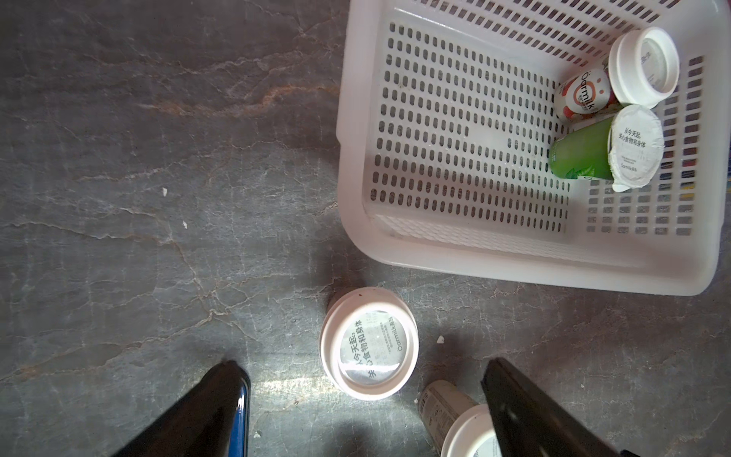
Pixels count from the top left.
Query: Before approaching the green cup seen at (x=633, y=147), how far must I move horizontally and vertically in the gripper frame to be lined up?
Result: 26.5 cm right, 4.0 cm up
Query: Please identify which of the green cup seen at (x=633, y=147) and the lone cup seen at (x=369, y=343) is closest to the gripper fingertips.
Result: the lone cup
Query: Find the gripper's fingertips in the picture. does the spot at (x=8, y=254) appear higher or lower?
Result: higher
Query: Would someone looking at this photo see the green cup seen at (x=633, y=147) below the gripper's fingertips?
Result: no
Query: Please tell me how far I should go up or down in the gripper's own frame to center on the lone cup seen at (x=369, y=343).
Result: 6.6 cm down
